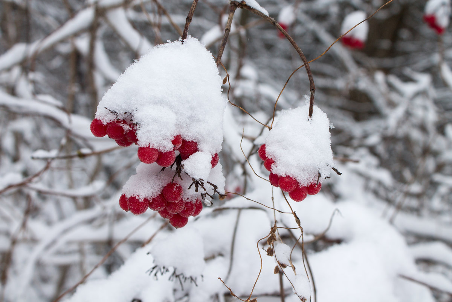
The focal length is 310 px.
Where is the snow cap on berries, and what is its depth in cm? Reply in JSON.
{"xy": [170, 97], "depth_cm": 13.6}
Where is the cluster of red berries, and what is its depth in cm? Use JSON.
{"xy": [147, 152], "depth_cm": 12.5}
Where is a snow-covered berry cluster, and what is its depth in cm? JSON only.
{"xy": [168, 129], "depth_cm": 12.9}
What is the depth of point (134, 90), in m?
0.135
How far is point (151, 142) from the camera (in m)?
0.126
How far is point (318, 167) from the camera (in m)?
0.147
